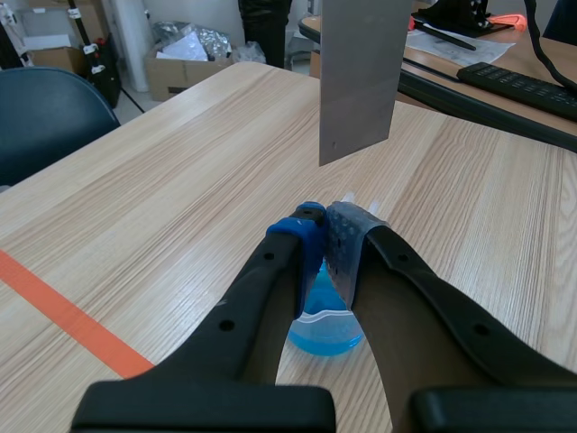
Of the spot at (x=110, y=282) and the spot at (x=65, y=25), the camera is farther from the spot at (x=65, y=25).
As far as I can tell, the spot at (x=196, y=19) is 2165 millimetres from the camera.
The Euclidean distance from the spot at (x=153, y=160) to the spot at (x=110, y=282) measures 188 millimetres.
The actual distance between the spot at (x=65, y=25) and the spot at (x=196, y=19) is close to 721 millimetres.
Taking the spot at (x=313, y=154) as the reference, the spot at (x=425, y=60) is farther away by 201 millimetres.
Measured from the camera, the spot at (x=153, y=160) is 451 millimetres away.
